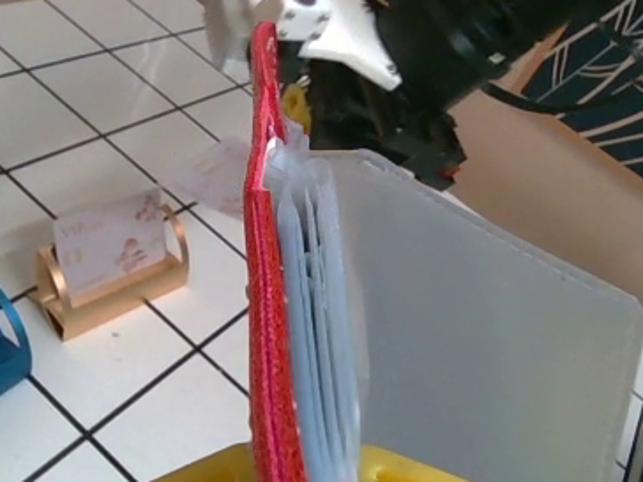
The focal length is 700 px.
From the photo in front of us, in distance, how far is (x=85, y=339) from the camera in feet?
1.44

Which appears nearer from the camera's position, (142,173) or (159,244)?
(159,244)

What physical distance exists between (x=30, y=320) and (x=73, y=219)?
0.07 meters

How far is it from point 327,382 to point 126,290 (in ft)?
1.35

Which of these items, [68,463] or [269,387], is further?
[68,463]

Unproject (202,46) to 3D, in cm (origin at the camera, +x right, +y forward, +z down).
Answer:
(-13.3, 76.9, -21.7)

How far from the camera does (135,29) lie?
0.74m

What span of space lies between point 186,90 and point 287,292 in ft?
2.12

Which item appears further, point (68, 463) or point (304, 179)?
point (68, 463)

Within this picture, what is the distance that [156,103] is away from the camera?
0.65 meters

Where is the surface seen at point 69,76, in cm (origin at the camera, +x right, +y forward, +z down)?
(-23.2, 62.7, -15.1)

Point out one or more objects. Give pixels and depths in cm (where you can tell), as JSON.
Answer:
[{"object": "greyish see-through pockets", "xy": [465, 364]}, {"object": "red cover", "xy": [271, 385], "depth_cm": 6.9}]

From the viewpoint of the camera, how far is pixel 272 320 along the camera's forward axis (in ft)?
0.24

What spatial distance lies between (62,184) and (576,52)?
1.705ft

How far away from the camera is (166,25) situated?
0.77 metres

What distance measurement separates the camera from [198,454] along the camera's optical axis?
41.7cm

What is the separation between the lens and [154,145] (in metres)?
0.61

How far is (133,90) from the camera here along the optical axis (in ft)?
2.15
